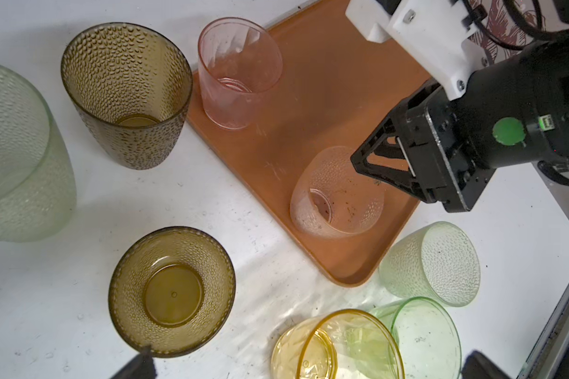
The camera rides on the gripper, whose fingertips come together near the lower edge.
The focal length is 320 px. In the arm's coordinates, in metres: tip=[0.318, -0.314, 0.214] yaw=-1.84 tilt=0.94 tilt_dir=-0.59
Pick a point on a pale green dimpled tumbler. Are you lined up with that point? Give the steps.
Pale green dimpled tumbler: pixel (429, 267)
Spot straight below the gripper: (210, 347)
Offset right in the image ~ 0.171 m
Offset up in the image ~ 0.058 m
Image right, in the arm's axes = (cos(yaw), sin(yaw)) = (cos(-1.84), sin(-1.84)) = (-0.266, -0.964)
Image up, in the arm's axes = (-sin(yaw), cos(yaw)) = (0.964, -0.266)
Move = offset right * image right + offset up * image up = 0.171 * (-0.266, -0.964) + 0.058 * (0.964, -0.266) = (0.010, -0.180) m
Goal = tip + move = (0.318, -0.314) + (0.010, -0.180) = (0.328, -0.494) m
Length of the move = sqrt(0.010**2 + (-0.180)**2) = 0.180 m
Lined up (within 0.02 m)? 0.180 >= 0.02, so no
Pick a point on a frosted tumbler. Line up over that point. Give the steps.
Frosted tumbler: pixel (239, 68)
Spot straight below the gripper: (210, 347)
Offset right in the image ~ -0.003 m
Offset up in the image ~ 0.246 m
Image right, in the arm's axes = (cos(yaw), sin(yaw)) = (cos(-1.84), sin(-1.84)) = (-0.266, -0.964)
Image up, in the arm's axes = (-sin(yaw), cos(yaw)) = (0.964, -0.266)
Move = offset right * image right + offset up * image up = -0.003 * (-0.266, -0.964) + 0.246 * (0.964, -0.266) = (0.238, -0.063) m
Goal = tip + move = (0.318, -0.314) + (0.238, -0.063) = (0.556, -0.377) m
Length of the move = sqrt(0.238**2 + (-0.063)**2) = 0.246 m
Lined up before the move (within 0.02 m)? 0.246 >= 0.02, so no
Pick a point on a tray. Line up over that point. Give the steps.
Tray: pixel (348, 78)
Spot straight below the gripper: (210, 347)
Offset right in the image ~ 0.143 m
Offset up in the image ~ 0.299 m
Image right, in the arm's axes = (cos(yaw), sin(yaw)) = (cos(-1.84), sin(-1.84)) = (-0.266, -0.964)
Image up, in the arm's axes = (-sin(yaw), cos(yaw)) = (0.964, -0.266)
Move = offset right * image right + offset up * image up = 0.143 * (-0.266, -0.964) + 0.299 * (0.964, -0.266) = (0.250, -0.217) m
Goal = tip + move = (0.318, -0.314) + (0.250, -0.217) = (0.568, -0.531) m
Length of the move = sqrt(0.250**2 + (-0.217)**2) = 0.331 m
Lined up before the move (within 0.02 m)? 0.331 >= 0.02, so no
